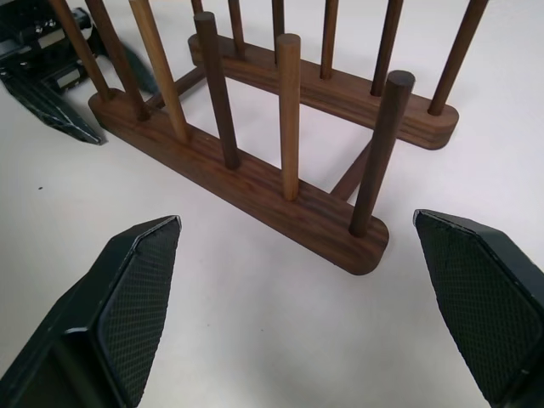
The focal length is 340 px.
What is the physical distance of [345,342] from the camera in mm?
147

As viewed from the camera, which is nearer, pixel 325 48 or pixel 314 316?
pixel 314 316

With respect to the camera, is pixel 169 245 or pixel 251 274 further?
pixel 251 274

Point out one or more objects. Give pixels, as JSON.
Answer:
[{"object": "rack", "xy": [280, 186]}]

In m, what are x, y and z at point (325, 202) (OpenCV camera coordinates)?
(0.031, -0.001, 0.177)

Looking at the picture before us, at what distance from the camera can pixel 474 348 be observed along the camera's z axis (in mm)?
73

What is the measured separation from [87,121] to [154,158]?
0.251 ft

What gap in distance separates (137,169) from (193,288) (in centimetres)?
10.2

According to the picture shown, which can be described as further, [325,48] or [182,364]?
[325,48]

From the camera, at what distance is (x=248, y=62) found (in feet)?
0.902

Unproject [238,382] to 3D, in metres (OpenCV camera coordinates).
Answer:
(-0.012, 0.076, 0.141)

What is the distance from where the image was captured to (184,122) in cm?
20.1

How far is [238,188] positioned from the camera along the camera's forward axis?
7.42 inches

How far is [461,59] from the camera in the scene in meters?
0.182

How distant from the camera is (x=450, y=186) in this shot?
194 millimetres

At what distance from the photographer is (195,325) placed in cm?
15.8

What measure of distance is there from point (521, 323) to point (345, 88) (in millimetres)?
207

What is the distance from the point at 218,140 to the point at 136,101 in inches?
2.48
